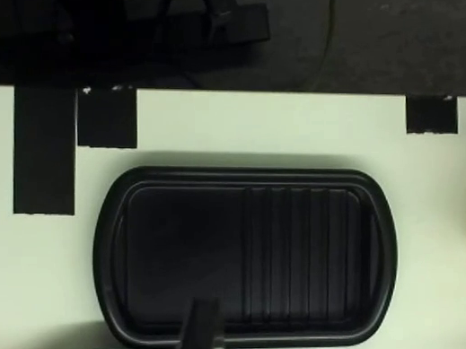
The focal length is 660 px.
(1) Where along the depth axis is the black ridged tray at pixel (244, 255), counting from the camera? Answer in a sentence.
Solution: From the lens, the black ridged tray at pixel (244, 255) is about 57.1 centimeters away.
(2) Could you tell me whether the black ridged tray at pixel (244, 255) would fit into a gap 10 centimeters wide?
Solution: Nope.
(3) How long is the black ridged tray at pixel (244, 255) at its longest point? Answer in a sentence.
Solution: The real-world length of the black ridged tray at pixel (244, 255) comes to approximately 25.9 centimeters.
